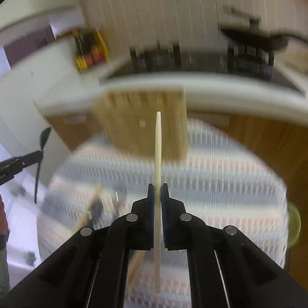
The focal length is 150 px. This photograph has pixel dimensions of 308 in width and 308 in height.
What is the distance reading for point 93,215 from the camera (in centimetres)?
28.2

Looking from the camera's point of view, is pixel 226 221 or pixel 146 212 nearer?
pixel 146 212

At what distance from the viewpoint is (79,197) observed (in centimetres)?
31.7

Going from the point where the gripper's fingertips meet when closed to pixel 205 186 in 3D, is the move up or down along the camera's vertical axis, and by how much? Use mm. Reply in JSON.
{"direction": "down", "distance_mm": 29}

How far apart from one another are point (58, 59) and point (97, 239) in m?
0.882

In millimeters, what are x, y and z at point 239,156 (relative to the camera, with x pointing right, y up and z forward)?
(198, -5, 298)

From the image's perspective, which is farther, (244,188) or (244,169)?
(244,169)

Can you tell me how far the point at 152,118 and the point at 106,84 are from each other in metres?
0.296

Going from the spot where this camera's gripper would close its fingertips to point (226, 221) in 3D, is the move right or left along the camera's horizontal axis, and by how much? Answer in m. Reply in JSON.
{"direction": "right", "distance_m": 0.129}

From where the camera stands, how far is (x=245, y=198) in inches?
9.38

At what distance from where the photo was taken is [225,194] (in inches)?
10.04

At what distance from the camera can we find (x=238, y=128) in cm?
38.1

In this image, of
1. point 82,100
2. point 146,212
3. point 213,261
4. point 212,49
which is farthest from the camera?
point 212,49

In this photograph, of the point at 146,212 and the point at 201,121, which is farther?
the point at 201,121

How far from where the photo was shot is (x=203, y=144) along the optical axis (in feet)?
1.114

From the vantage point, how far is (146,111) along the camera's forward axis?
0.231 m

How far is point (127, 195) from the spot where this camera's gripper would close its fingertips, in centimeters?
18.8

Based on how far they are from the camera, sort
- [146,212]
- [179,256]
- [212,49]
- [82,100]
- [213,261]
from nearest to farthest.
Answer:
[213,261], [146,212], [179,256], [82,100], [212,49]

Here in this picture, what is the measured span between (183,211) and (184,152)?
0.840 ft

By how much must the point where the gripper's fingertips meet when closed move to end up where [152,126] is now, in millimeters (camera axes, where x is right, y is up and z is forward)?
(-8, 85, 130)

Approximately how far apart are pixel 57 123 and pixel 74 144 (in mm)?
156

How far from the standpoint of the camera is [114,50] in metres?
0.782

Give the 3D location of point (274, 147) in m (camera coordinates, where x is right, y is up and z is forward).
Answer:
(0.424, 0.022, 0.386)

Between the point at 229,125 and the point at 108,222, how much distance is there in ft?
1.324

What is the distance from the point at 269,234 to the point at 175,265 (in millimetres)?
189

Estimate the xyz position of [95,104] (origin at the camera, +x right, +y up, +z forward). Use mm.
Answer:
(-128, 109, 286)

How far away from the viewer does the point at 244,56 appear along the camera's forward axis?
0.404m
